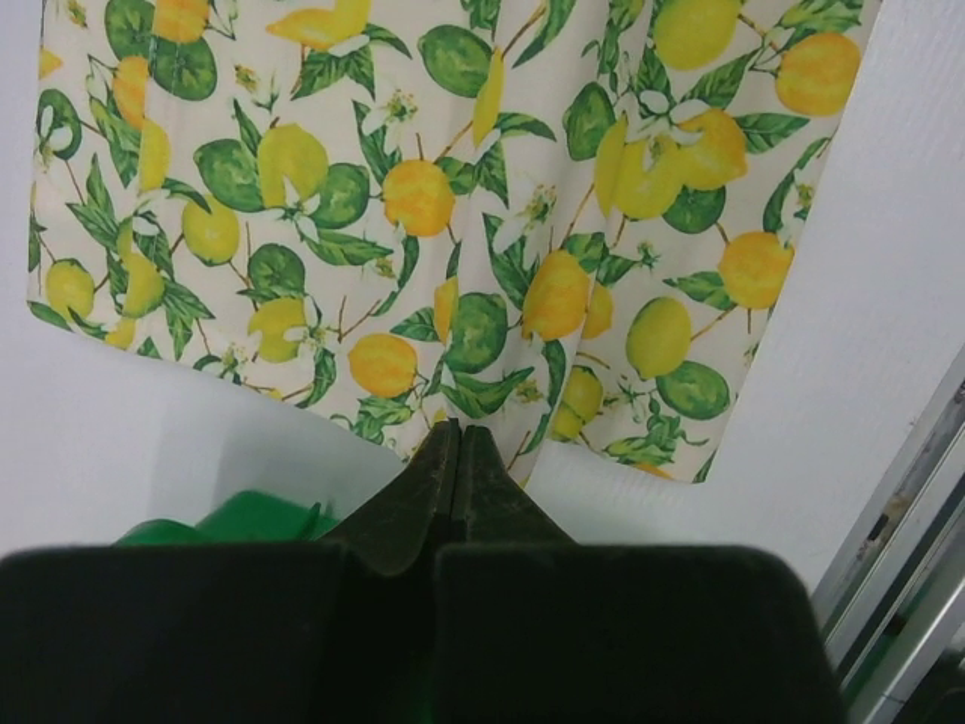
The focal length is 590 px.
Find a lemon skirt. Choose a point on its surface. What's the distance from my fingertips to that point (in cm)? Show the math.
Where the fingertips would meet: pixel (463, 434), depth ≈ 14.9 cm
Lemon skirt: pixel (514, 217), depth ≈ 15.4 cm
Ahead = object depth - fingertip depth = 15.4 - 14.9 = 0.5 cm
Right of the fingertips ≈ 1.3 cm
Down from the fingertips ≈ -5.6 cm
Total distance = sqrt(ahead^2 + right^2 + down^2) = sqrt(0.5^2 + 1.3^2 + (-5.6)^2) = 5.8 cm
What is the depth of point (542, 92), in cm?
15.1
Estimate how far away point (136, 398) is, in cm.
22.0
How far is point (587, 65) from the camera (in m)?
0.152
